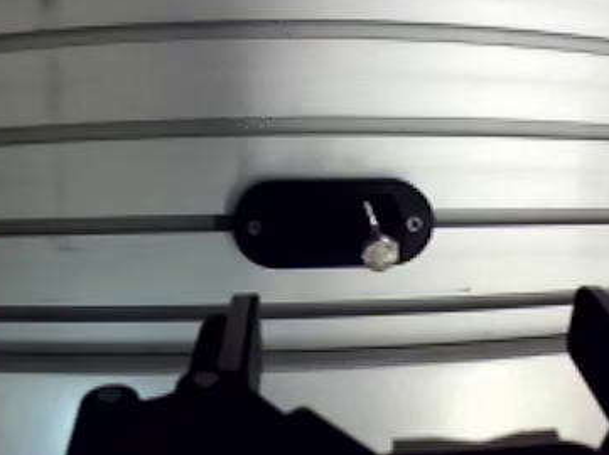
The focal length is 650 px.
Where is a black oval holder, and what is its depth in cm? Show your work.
Position in the image: (333, 224)
Edge pixels: (228, 221), (435, 225)
Apparent span = √((435 - 228)² + (225 - 221)²) = 207 px
Physical span ≈ 10.8 cm
Distance = focal length × physical span / apparent span = 650 × 10.8 / 207 = 33.9 cm
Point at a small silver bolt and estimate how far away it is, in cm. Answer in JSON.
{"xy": [375, 245], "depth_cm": 29.3}
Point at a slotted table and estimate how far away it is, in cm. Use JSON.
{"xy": [267, 80], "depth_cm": 31.9}
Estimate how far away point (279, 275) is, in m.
0.34
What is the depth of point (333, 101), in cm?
32.4
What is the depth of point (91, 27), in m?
0.31
